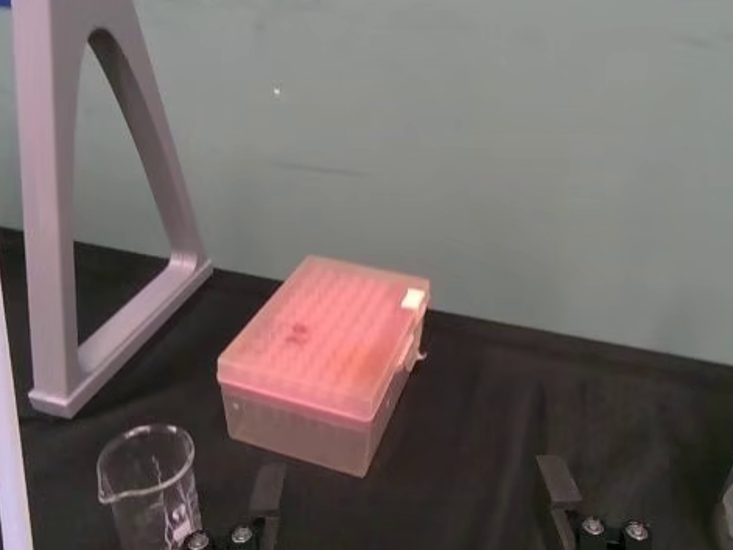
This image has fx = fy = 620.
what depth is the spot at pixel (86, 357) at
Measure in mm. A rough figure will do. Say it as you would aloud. Three hundred fifty-eight millimetres.
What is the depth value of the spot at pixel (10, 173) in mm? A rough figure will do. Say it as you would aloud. Eight hundred thirty-five millimetres.
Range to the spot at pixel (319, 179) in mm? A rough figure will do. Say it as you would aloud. Seven hundred eighteen millimetres.
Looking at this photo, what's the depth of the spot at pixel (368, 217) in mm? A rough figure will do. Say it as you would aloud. Seven hundred twenty-six millimetres.
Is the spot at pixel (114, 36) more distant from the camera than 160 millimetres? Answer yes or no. Yes.
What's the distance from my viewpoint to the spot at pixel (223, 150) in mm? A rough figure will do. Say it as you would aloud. Seven hundred thirty-three millimetres.
